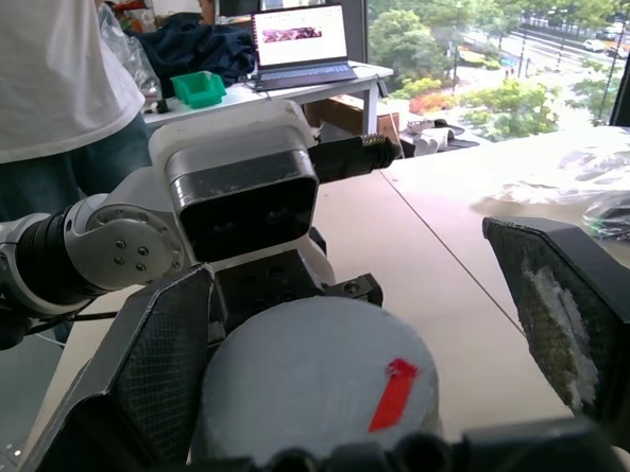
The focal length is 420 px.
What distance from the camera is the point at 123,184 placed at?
223 mm

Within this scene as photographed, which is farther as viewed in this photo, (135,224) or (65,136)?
(65,136)

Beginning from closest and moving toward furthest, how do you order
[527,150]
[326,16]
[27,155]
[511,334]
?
[511,334]
[527,150]
[27,155]
[326,16]

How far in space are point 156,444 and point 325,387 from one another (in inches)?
1.19

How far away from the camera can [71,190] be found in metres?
0.947

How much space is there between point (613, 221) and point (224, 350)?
1.508 ft

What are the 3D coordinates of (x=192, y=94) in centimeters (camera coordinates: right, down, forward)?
(-35.7, -41.2, 120.8)

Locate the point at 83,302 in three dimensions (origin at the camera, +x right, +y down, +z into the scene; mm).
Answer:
(-149, 43, 264)

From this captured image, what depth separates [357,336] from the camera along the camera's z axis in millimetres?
85

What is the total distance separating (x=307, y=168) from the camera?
0.115 m

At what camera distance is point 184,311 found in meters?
0.086

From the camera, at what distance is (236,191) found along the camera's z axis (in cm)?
10.8

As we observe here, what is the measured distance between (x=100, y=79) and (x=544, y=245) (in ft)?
3.435

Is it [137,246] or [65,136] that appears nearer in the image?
[137,246]

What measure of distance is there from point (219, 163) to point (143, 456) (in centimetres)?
7.4

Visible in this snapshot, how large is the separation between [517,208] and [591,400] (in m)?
0.474

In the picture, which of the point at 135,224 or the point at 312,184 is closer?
the point at 312,184

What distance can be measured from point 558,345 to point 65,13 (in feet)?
3.465

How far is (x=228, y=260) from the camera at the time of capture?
0.131 meters

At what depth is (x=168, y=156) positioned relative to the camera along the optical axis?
11.8cm

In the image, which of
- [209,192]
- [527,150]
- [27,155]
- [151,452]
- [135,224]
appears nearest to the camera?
[151,452]

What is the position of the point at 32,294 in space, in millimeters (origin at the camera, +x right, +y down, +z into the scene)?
(-169, 35, 245)

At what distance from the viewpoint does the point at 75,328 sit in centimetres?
33.7
